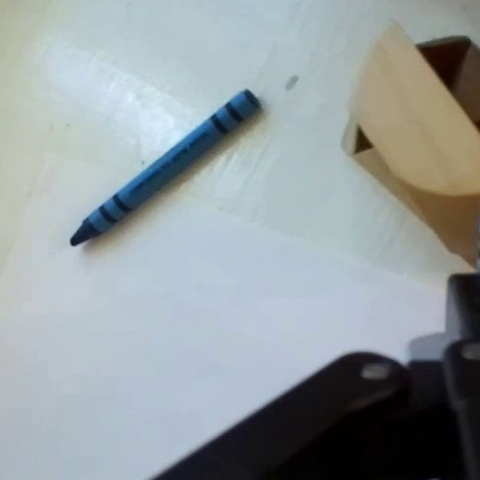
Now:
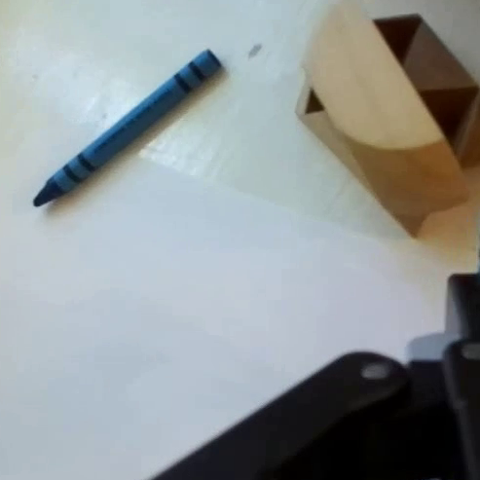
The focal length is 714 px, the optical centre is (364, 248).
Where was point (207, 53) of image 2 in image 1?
[245, 93]
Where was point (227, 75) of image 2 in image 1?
[265, 113]
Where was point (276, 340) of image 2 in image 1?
hidden
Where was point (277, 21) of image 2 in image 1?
[312, 49]
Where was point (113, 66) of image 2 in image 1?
[146, 109]
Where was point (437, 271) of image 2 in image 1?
out of view
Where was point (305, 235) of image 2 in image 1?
[362, 277]
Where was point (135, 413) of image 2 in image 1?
hidden
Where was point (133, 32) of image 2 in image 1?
[163, 71]
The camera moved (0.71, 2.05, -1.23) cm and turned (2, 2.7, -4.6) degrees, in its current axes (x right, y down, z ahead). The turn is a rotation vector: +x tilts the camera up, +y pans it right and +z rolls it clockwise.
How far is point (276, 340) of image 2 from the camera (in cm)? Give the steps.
Same point in image 1: hidden, so can't triangulate
Depth ~ 22.7 cm
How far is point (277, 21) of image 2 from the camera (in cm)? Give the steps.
Same point in image 1: (312, 49)
Lens distortion: small
With the camera's turn undone = (312, 49) rotated by (-2, -2.7, 4.6) degrees = (294, 70)
Shift in y = 70 - 21 = 49 px
Pixels from centre = 70 - 248 = -178 px
Depth = (focal length * move down - pixels from centre * move ahead) / shift = (714 * 2.05 - (-178) * (-1.23)) / 49 = (1463.7 - 218.94) / 49 = 1244.76 / 49 = 25.4 cm
